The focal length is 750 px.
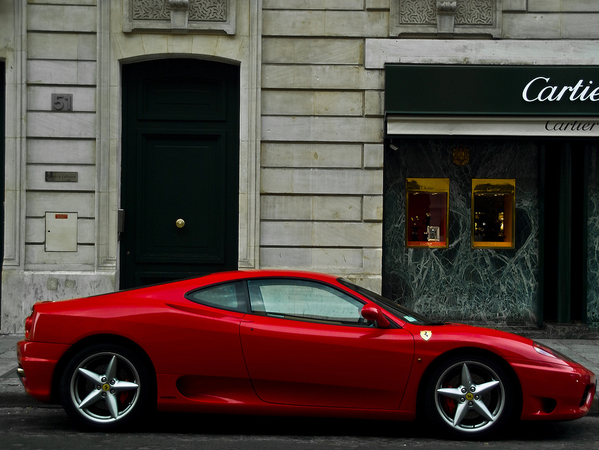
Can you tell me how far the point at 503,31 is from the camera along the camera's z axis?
10.9 meters

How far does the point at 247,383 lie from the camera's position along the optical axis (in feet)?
19.2

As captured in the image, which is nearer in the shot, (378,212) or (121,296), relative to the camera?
(121,296)

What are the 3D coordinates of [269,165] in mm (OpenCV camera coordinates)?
(-431, -871, 10948)

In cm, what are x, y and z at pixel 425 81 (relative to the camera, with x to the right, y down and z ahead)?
(180, -205, 1068)

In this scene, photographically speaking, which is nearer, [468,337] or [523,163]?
[468,337]

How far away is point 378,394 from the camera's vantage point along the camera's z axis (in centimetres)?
582

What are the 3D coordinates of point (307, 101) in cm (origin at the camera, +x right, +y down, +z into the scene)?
(12, -180, 1096)

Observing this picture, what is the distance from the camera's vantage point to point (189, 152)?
11.2 m

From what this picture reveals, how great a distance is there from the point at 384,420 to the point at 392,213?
547 centimetres

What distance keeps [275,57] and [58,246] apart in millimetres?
4161

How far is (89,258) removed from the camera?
10.9 m

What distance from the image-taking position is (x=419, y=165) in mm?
11285

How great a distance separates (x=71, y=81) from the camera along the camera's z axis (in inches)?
426

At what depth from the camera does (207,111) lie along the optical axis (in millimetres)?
11166

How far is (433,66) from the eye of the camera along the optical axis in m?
10.7

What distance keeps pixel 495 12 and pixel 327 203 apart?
3.69 metres

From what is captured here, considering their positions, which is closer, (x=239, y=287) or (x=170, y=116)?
(x=239, y=287)

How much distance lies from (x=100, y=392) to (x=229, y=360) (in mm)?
1058

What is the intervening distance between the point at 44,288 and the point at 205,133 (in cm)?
318

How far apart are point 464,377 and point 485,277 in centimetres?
564
